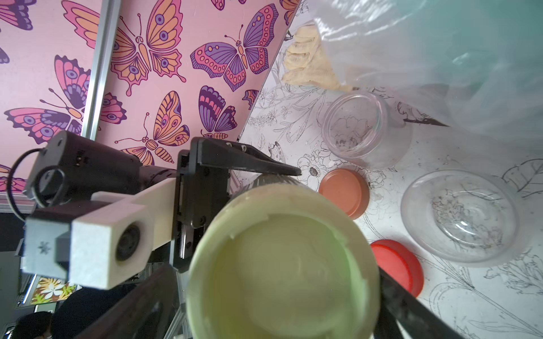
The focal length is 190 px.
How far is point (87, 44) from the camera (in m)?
0.444
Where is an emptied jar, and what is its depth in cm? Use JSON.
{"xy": [366, 136], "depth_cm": 21.9}
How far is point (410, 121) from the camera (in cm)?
27.7
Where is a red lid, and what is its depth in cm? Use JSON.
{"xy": [396, 260], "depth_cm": 23.7}
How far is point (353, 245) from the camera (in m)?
0.071
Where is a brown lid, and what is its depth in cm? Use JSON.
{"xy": [344, 186], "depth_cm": 31.9}
